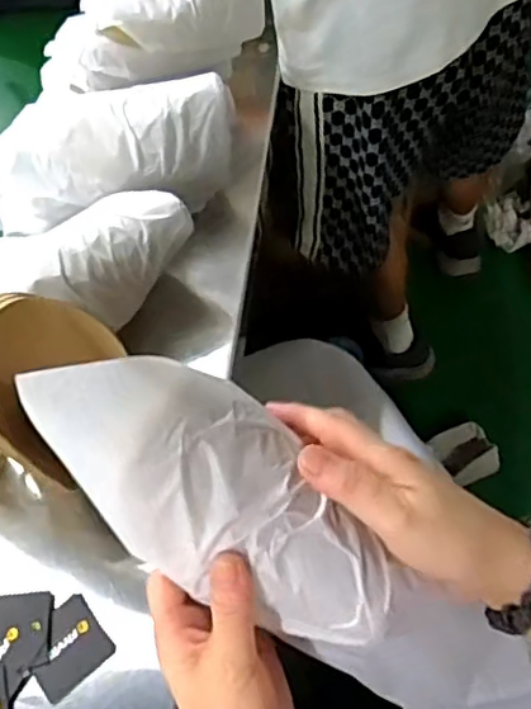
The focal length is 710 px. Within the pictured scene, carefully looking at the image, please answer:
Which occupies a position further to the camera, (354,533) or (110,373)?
(354,533)

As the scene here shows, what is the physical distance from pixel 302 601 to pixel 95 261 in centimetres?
32.7

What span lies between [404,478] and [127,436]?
5.38 inches

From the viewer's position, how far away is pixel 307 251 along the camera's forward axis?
1049mm

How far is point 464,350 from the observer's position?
1.445 metres

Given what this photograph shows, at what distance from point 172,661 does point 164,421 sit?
131 millimetres

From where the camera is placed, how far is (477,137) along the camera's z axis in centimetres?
103.2

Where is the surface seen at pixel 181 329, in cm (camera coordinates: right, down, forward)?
(-7.9, -2.5, 68.5)

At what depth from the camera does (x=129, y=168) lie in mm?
645

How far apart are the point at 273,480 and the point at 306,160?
2.134 feet

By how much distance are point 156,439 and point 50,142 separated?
15.50 inches

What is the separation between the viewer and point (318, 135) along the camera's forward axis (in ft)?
2.892

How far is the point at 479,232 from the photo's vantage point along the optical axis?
148.8 centimetres

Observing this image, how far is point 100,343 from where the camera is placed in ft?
1.735

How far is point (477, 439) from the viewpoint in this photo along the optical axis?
50.25 inches

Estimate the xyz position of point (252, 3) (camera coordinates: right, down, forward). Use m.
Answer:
(-0.012, -0.357, 0.716)

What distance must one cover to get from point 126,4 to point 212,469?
497mm

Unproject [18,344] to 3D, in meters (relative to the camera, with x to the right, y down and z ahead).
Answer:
(-0.167, -0.007, 0.491)

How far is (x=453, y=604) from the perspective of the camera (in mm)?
380
